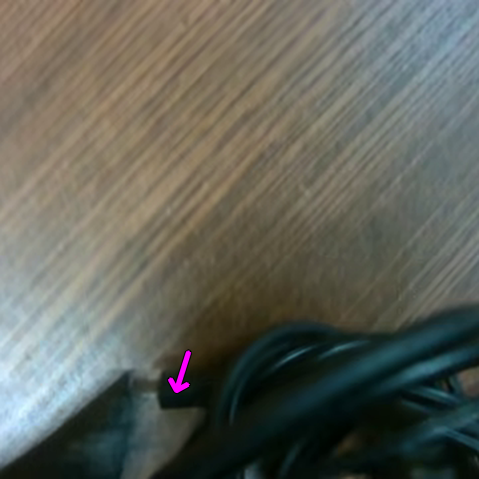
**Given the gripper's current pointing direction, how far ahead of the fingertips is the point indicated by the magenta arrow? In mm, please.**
15 mm

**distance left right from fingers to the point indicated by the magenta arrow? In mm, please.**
left 20 mm

